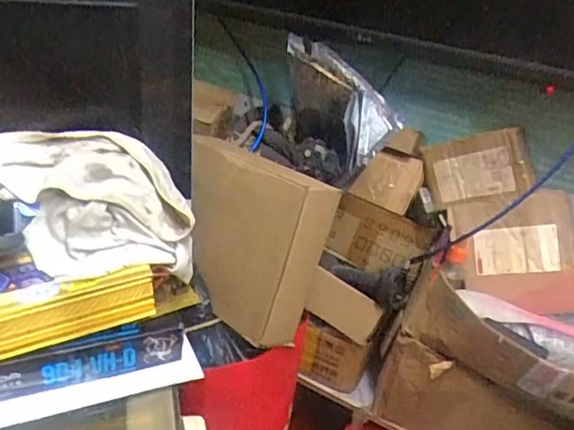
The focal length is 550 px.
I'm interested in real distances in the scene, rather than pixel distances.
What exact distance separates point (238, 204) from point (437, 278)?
14.52 inches

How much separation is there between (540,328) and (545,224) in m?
0.189

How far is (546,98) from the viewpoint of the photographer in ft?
2.934

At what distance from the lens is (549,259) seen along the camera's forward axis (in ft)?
3.152

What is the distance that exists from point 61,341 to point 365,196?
65.5cm

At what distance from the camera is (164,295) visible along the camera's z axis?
0.761m

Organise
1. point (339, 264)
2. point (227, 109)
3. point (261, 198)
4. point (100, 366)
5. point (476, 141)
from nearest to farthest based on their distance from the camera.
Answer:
point (100, 366) → point (261, 198) → point (476, 141) → point (339, 264) → point (227, 109)

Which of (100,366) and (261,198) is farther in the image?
(261,198)

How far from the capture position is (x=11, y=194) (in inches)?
26.06

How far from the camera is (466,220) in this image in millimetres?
1023

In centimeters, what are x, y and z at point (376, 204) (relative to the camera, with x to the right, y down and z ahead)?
(17.7, -2.0, 110.4)

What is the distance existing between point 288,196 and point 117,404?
1.292 ft

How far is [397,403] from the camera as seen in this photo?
108.1cm

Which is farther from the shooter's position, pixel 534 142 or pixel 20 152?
pixel 534 142

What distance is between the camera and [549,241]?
3.161ft

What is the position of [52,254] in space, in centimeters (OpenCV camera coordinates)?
(-28.9, 4.8, 67.6)

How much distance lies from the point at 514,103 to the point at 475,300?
382 millimetres

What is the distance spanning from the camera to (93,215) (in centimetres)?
67.7

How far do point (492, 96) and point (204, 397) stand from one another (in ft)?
2.459

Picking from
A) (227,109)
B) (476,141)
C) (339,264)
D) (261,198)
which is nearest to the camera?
(261,198)

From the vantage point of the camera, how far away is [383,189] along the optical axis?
1.098 meters

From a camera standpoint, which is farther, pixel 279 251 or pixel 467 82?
pixel 467 82

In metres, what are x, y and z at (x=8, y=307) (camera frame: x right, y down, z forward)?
(-0.313, 0.104, 0.615)
